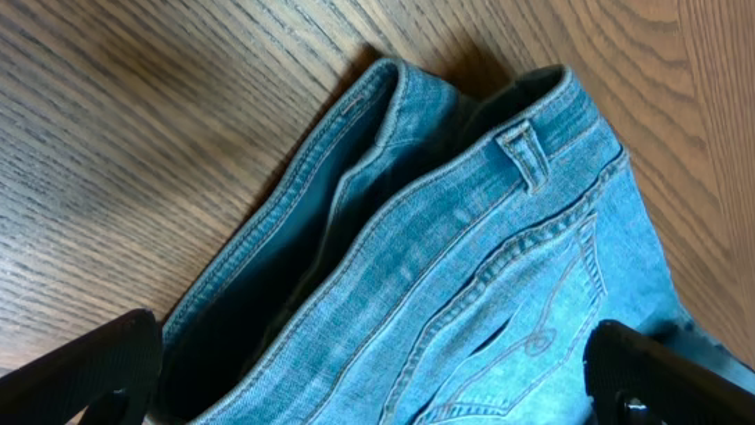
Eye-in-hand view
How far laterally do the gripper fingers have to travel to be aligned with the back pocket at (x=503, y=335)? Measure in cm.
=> right: 7.0 cm
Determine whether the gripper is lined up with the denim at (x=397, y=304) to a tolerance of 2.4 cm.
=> no
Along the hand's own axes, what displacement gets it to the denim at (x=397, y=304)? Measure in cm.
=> right: 0.9 cm, down: 5.2 cm, forward: 6.8 cm
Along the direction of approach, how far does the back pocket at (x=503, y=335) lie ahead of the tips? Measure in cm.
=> 11.2 cm
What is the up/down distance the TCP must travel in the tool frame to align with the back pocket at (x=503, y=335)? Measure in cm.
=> down: 11.4 cm
